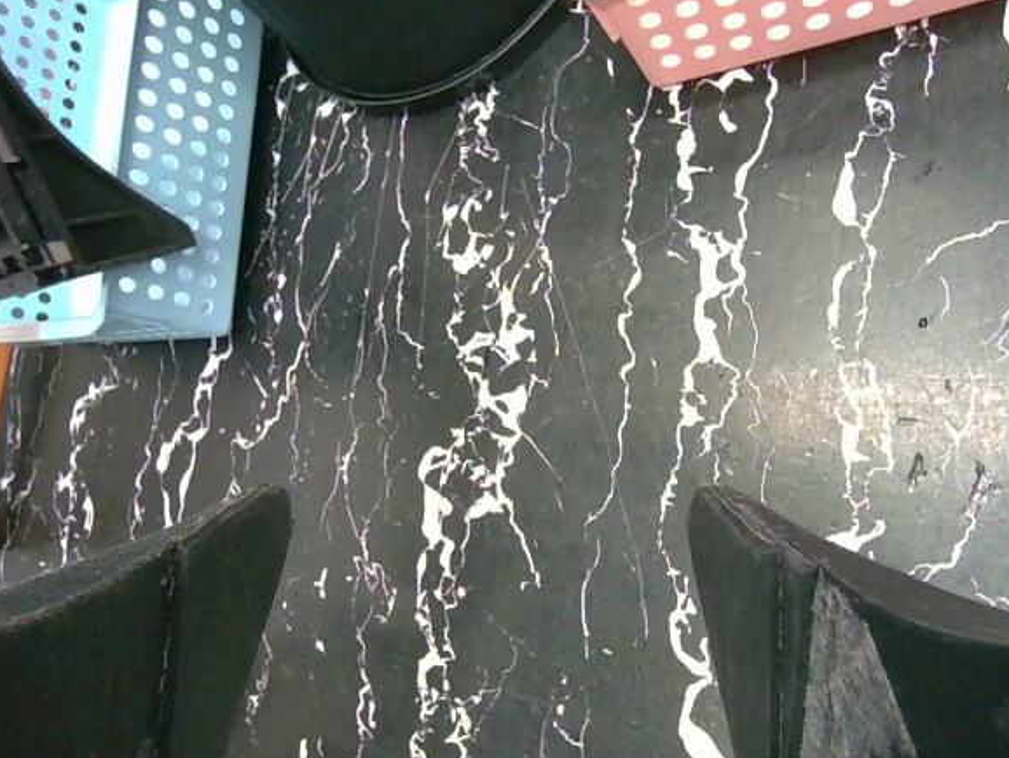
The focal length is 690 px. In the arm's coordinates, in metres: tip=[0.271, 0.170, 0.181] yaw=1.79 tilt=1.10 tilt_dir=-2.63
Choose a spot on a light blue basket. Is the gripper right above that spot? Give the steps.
Light blue basket: pixel (145, 77)
Where the gripper would land: (688, 508)
Error right in the picture ≈ -0.264 m
Error up in the picture ≈ 0.235 m
Picture right, in the arm's axes = (cos(yaw), sin(yaw)) = (cos(1.79), sin(1.79)) = (-0.217, 0.976)
Picture up, in the arm's axes = (-sin(yaw), cos(yaw)) = (-0.976, -0.217)
Move = error right × picture right + error up × picture up = -0.264 × (-0.217, 0.976) + 0.235 × (-0.976, -0.217) = (-0.172, -0.309) m
Goal = tip + move = (0.271, 0.170) + (-0.172, -0.309) = (0.099, -0.139) m
Distance to move = √((-0.172)² + (-0.309)²) = 0.354 m
Lined up (within 0.02 m)? 0.354 ≥ 0.02, so no
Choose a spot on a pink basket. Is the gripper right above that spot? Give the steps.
Pink basket: pixel (681, 37)
Where the gripper would land: (688, 508)
Error right in the picture ≈ 0.017 m
Error up in the picture ≈ 0.191 m
Picture right, in the arm's axes = (cos(yaw), sin(yaw)) = (cos(1.79), sin(1.79)) = (-0.217, 0.976)
Picture up, in the arm's axes = (-sin(yaw), cos(yaw)) = (-0.976, -0.217)
Move = error right × picture right + error up × picture up = 0.017 × (-0.217, 0.976) + 0.191 × (-0.976, -0.217) = (-0.190, -0.025) m
Goal = tip + move = (0.271, 0.170) + (-0.190, -0.025) = (0.081, 0.145) m
Distance to move = √((-0.190)² + (-0.025)²) = 0.192 m
Lined up (within 0.02 m)? 0.192 ≥ 0.02, so no
